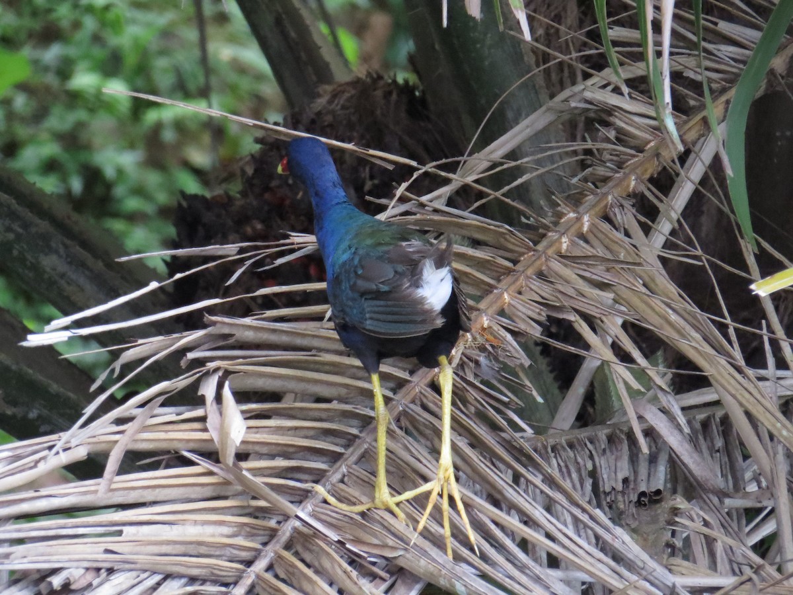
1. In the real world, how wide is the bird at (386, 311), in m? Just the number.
0.085
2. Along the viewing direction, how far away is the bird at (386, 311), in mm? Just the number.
783
